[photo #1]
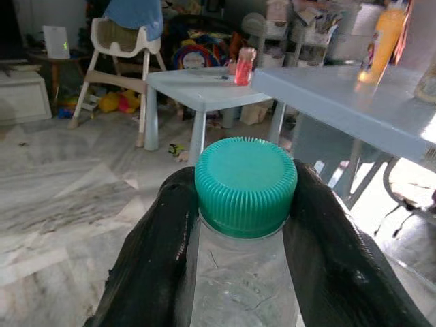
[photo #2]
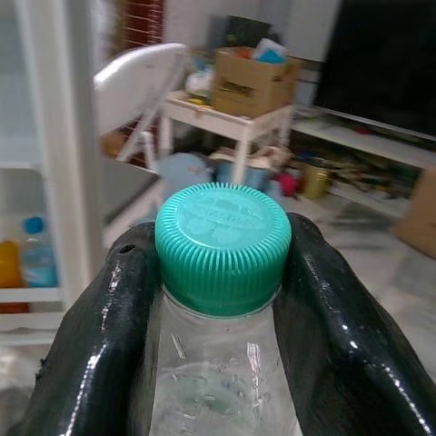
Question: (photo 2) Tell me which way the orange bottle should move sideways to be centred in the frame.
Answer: Right.

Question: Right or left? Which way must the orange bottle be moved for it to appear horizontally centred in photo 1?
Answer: Left.

